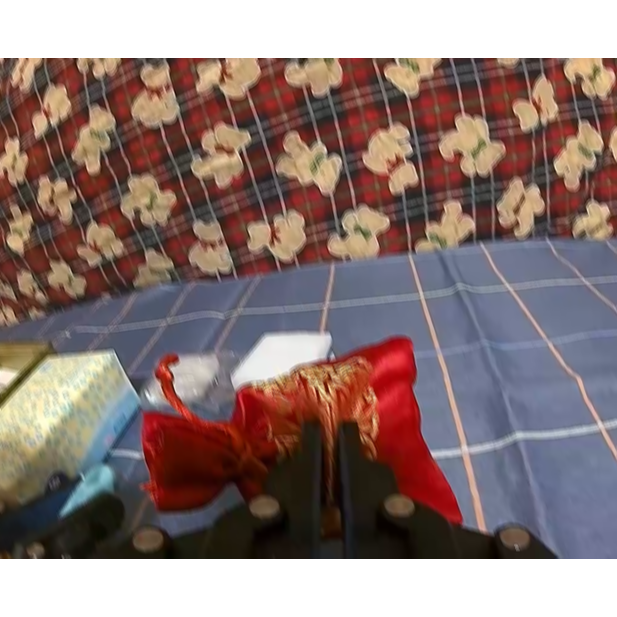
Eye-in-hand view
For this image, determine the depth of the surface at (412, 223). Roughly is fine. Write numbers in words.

forty-two centimetres

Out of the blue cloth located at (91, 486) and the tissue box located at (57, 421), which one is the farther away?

the tissue box

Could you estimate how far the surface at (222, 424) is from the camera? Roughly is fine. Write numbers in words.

twelve centimetres

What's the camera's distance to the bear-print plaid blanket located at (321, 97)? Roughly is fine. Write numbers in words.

thirty-six centimetres

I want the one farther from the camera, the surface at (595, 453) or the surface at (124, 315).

the surface at (124, 315)

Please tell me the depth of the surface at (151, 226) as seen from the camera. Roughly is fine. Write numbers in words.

forty-four centimetres

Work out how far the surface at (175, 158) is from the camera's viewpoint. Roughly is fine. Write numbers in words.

thirty-nine centimetres

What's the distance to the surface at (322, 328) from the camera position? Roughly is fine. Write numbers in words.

thirty-two centimetres

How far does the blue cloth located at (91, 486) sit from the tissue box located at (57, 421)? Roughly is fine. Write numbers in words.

eight centimetres

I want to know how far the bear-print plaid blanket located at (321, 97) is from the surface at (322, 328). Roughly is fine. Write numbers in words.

twenty-five centimetres

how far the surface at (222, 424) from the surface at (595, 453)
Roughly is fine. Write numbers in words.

nineteen centimetres

